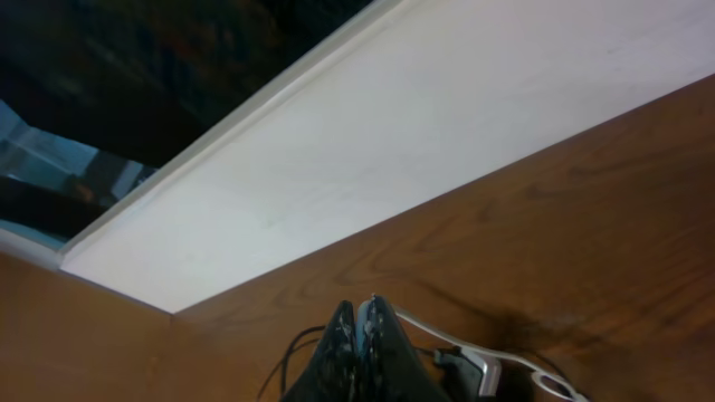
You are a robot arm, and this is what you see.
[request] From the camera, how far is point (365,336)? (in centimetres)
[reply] 8.1 cm.
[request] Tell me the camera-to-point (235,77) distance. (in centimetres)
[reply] 189.5 cm.
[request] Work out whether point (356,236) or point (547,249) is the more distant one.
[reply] Point (356,236).
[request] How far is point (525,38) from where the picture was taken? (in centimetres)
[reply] 51.9 cm.
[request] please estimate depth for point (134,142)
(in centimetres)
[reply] 146.7 cm.
